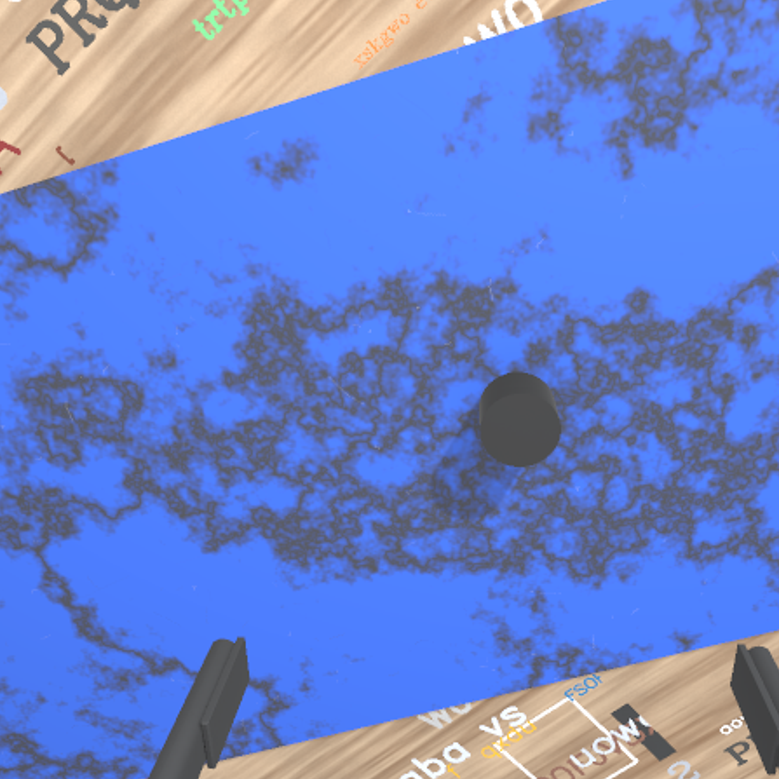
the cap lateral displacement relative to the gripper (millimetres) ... right: 15
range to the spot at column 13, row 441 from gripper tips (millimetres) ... 307
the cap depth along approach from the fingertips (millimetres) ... 186
